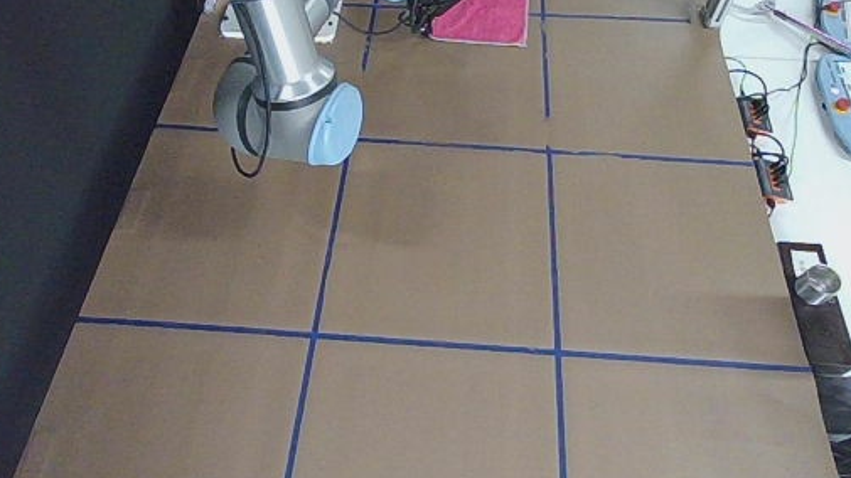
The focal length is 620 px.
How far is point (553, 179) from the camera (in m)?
1.194
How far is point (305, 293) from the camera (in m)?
1.060
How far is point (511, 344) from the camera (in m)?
1.011
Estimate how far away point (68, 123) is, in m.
1.123
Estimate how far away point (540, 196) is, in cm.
117.9
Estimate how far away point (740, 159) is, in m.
1.220
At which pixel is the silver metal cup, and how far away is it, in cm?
(819, 283), 108.7 cm
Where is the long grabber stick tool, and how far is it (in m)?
(770, 4), 1.617 m
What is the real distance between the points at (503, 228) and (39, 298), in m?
0.821
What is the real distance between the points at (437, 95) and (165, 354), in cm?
70.4
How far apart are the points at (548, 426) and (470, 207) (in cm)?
39.8
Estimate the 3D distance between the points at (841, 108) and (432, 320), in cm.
105.3
